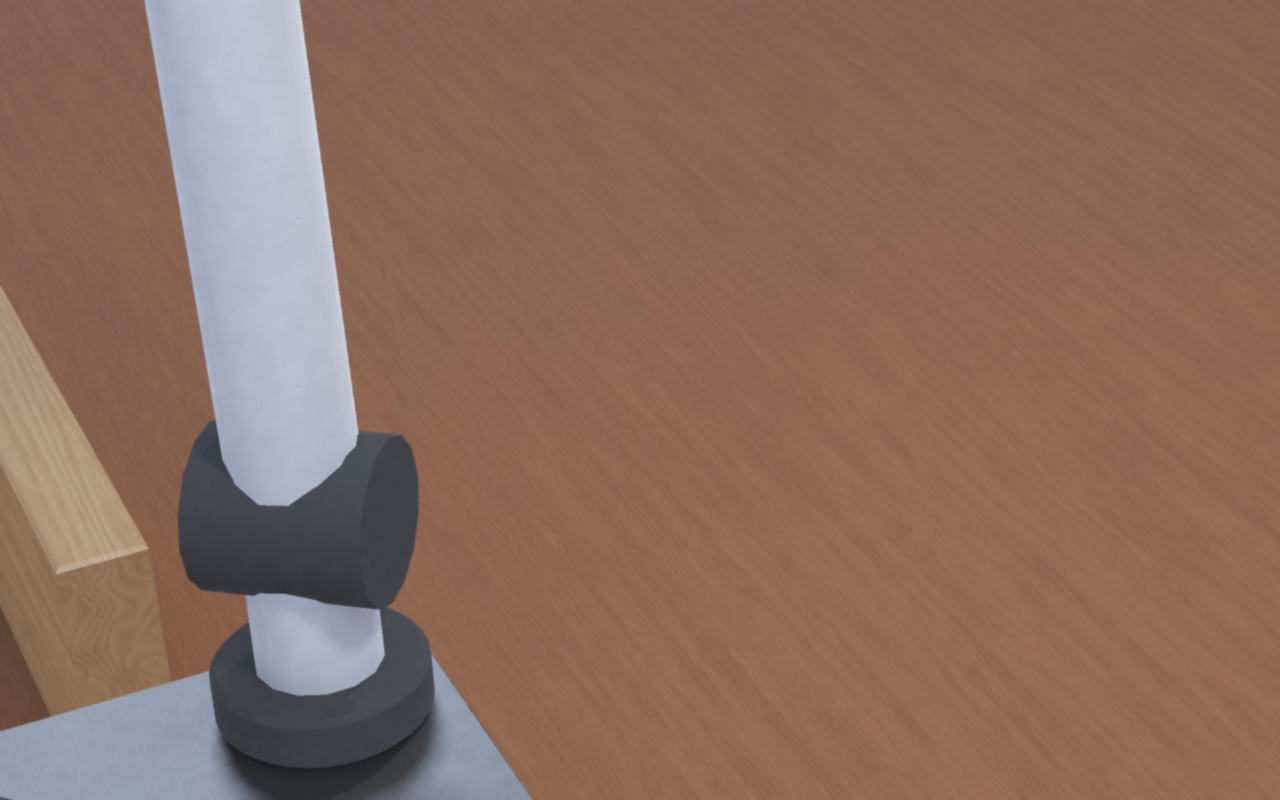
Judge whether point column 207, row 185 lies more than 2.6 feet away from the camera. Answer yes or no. Yes
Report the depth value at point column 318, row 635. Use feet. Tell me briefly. About 5.2 feet.
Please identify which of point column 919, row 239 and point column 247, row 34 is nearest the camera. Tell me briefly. Point column 247, row 34 is the nearer one.
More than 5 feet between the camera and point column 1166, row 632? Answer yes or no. Yes
